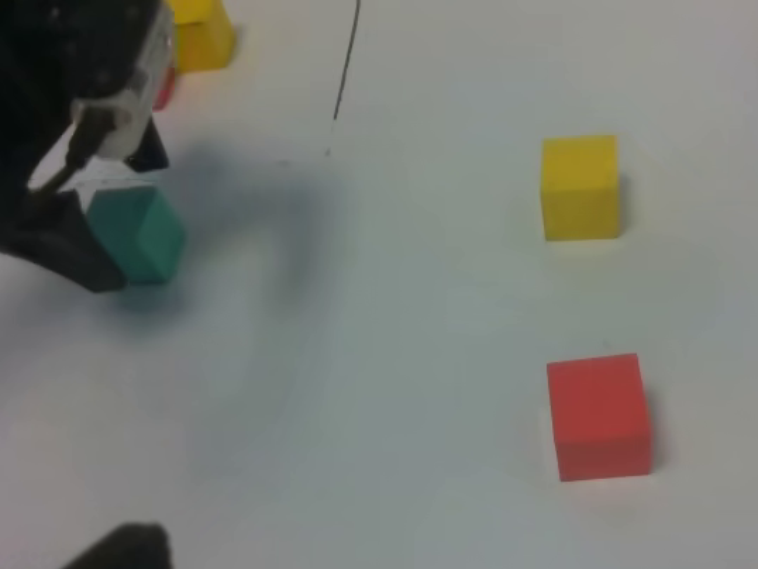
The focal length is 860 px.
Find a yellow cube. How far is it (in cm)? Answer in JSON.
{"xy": [581, 182], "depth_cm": 44.5}
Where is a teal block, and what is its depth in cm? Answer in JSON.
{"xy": [133, 221], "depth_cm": 48.5}
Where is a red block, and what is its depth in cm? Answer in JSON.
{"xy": [600, 409], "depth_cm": 36.6}
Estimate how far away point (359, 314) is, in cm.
47.1
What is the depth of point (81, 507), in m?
0.420
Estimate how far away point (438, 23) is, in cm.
63.0
